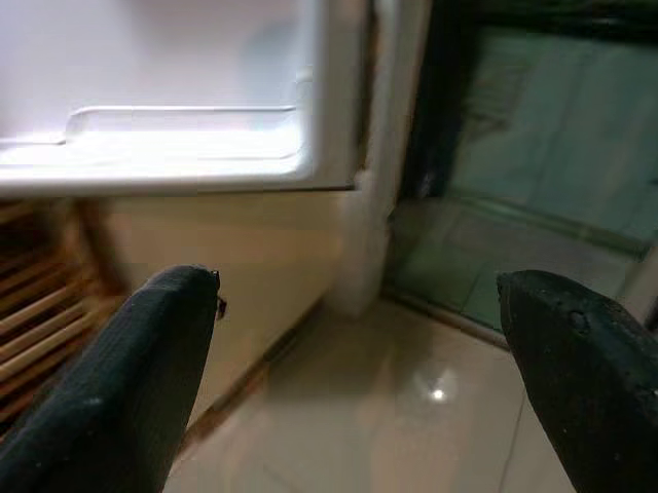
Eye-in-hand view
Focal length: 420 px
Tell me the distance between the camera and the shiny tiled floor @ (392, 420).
The camera is 0.902 m from the shiny tiled floor @ (392, 420).
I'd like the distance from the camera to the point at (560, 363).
That's 0.075 m.
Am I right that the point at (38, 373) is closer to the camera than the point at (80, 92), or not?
Nope
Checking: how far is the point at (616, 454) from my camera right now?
It's roughly 0.064 m from the lens.
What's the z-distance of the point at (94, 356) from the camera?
About 0.061 m.
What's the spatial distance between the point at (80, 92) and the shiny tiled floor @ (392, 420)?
Best guess: 0.830 m.
